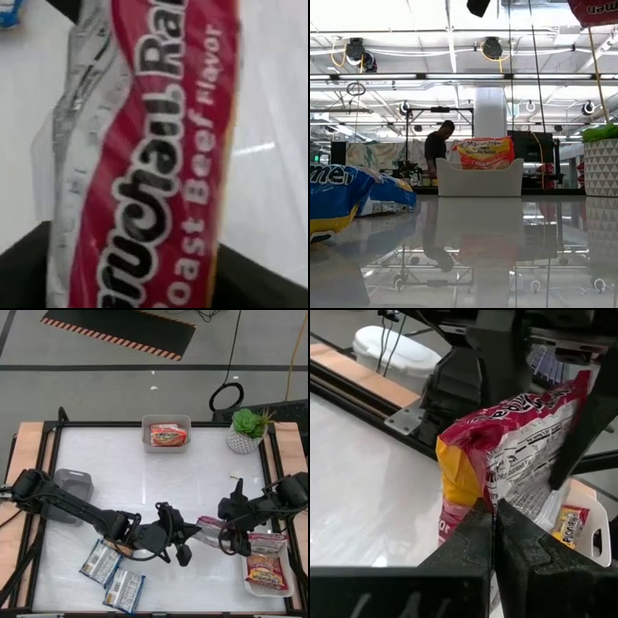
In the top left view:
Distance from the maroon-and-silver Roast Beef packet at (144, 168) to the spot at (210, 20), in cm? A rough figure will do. 3 centimetres
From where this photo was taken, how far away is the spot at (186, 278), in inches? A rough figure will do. 3 inches
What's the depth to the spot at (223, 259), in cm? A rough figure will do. 8 centimetres
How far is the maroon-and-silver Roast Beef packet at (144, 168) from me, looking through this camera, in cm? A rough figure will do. 7 centimetres
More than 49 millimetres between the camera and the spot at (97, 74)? yes
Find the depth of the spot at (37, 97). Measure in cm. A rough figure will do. 36 centimetres
